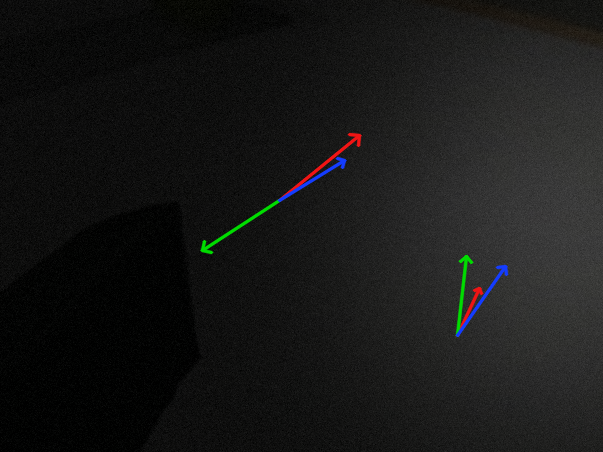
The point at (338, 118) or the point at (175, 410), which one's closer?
The point at (175, 410), it seems.
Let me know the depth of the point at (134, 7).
Estimated at 0.421 m.
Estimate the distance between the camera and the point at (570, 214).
Somewhere near 0.268 m.
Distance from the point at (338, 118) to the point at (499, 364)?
0.186 m or so.
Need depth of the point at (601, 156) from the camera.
0.307 m, roughly.
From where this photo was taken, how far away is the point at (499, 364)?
Approximately 0.204 m.
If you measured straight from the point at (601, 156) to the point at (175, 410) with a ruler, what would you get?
About 0.225 m, straight-line.
